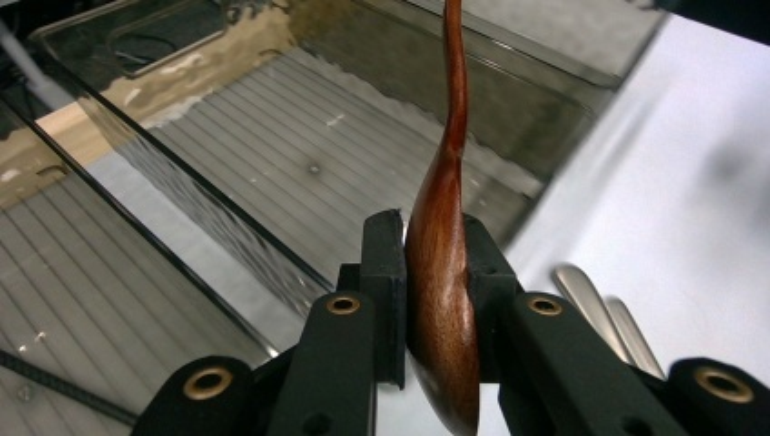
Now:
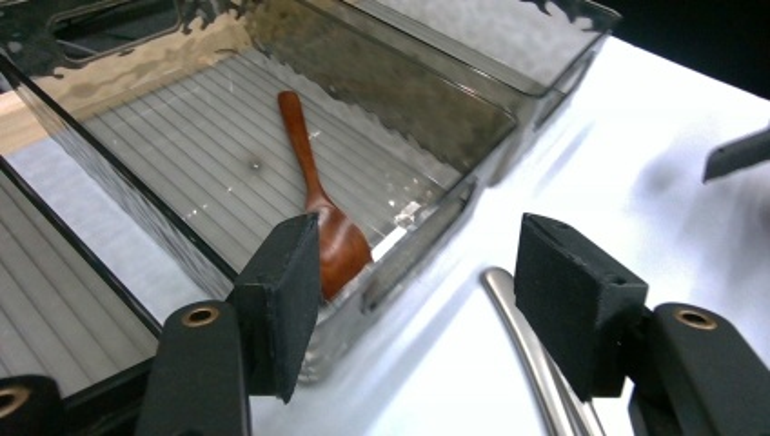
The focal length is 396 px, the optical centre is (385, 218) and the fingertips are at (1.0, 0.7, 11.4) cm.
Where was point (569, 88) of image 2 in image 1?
[626, 72]
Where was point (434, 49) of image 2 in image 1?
[488, 39]
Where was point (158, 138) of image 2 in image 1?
[215, 145]
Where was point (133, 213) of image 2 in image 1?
[205, 223]
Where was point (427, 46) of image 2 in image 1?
[478, 35]
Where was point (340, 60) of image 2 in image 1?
[390, 56]
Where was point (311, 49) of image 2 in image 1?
[359, 47]
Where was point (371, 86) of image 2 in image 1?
[424, 81]
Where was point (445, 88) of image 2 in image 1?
[508, 81]
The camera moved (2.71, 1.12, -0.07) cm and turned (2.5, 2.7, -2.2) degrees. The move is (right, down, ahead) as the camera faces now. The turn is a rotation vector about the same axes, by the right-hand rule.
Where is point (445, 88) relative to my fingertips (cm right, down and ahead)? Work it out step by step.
Match in image 1: (508, 81)
Lens distortion: small
Corrected for the turn = (508, 81) rotated by (-2.5, -2.7, 2.2) degrees = (491, 106)
Parallax in x = 491 - 445 = 46 px
Pixels from centre = 491 - 385 = 106 px
Depth = (focal length * move right - pixels from centre * move ahead) / parallax = (396 * 2.71 - 106 * (-0.07)) / 46 = (1073.16 - (-7.42)) / 46 = 1080.58 / 46 = 23.5 cm
Right of the camera = (x - centre x) * depth / focal length = (445 - 385) * 23.5 / 396 = 3.6 cm
Down from the camera = (y - centre y) * depth / focal length = (88 - 218) * 23.5 / 396 = -7.7 cm
Offset = (right, down, depth) - fingertips = (3.6, -7.7, 23.5) - (1.0, 0.7, 11.4) = (2.6, -8.4, 12.1) cm
Would the fingertips close on that exact spot? no
